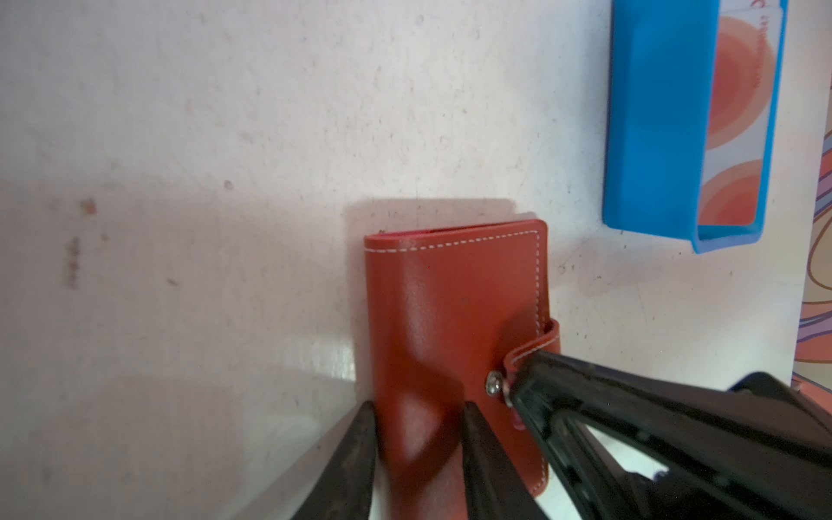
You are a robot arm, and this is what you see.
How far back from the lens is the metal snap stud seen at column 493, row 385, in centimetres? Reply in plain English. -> The camera is 9.9 centimetres from the metal snap stud seen at column 493, row 385.
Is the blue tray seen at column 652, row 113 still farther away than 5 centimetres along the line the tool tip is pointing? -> Yes
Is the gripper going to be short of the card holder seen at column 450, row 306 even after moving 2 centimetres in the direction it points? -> No
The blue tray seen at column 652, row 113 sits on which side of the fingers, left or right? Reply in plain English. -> right
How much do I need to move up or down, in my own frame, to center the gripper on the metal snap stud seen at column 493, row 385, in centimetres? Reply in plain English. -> Offset is 0.7 centimetres up.
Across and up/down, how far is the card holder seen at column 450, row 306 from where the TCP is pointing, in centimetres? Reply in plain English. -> It needs 1.0 centimetres to the right and 3.6 centimetres up.
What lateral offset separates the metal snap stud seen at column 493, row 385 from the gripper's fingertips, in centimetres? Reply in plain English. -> That's 2.6 centimetres to the right.
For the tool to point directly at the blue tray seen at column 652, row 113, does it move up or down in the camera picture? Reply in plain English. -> Should be up.
